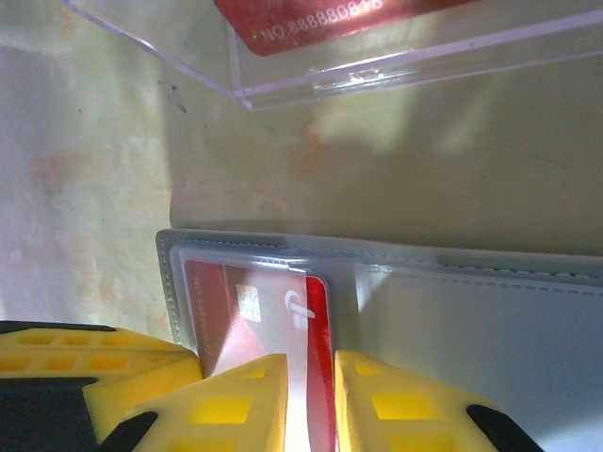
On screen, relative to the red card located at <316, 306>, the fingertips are lower.
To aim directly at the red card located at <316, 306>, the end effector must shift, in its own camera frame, up.
